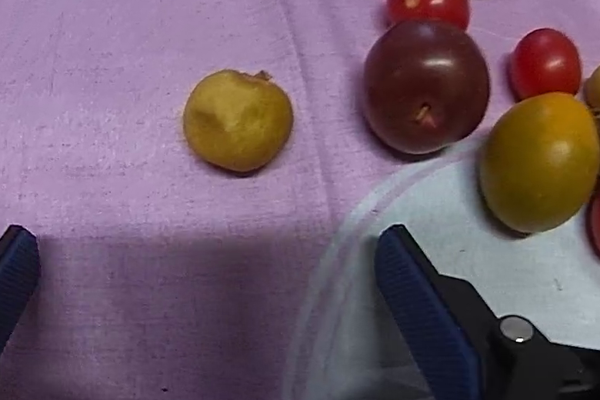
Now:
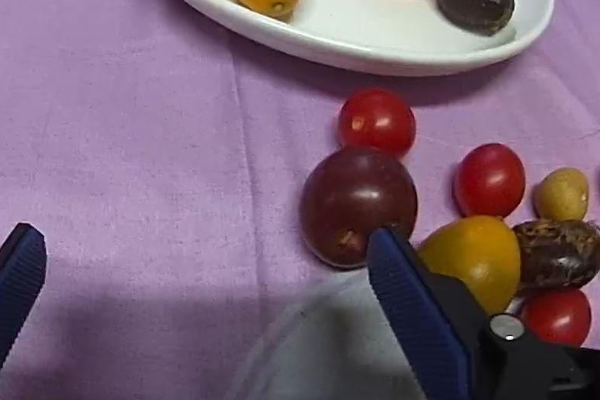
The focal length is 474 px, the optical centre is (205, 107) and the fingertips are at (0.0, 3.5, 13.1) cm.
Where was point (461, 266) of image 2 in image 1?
[544, 141]
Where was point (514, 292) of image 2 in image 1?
[596, 174]
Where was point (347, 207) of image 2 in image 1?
[419, 76]
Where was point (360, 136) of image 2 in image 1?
[415, 14]
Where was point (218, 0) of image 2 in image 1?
out of view
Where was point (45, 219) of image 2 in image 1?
[67, 124]
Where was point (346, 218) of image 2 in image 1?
[421, 88]
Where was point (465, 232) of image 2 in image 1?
[541, 108]
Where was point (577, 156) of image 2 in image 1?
out of view
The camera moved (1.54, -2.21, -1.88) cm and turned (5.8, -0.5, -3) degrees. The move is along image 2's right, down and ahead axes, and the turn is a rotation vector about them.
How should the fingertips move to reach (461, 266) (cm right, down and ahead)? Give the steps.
Match in image 1: (544, 141)
Lens distortion: too large to triangulate
Depth by eye ≈ 11.6 cm
Right of the camera ≈ 7.4 cm
Down from the camera ≈ 4.6 cm
From the fingertips = (right, down, depth) - fingertips = (7.4, 4.6, 11.6) - (0.0, 3.5, 13.1) = (7.4, 1.1, -1.5) cm
Between the fingers? no
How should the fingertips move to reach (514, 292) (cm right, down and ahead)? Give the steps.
Match in image 1: (596, 174)
Lens distortion: too large to triangulate
Depth by eye ≈ 11.5 cm
Right of the camera ≈ 9.5 cm
Down from the camera ≈ 5.7 cm
From the fingertips = (right, down, depth) - fingertips = (9.5, 5.7, 11.5) - (0.0, 3.5, 13.1) = (9.5, 2.2, -1.6) cm
Between the fingers? no
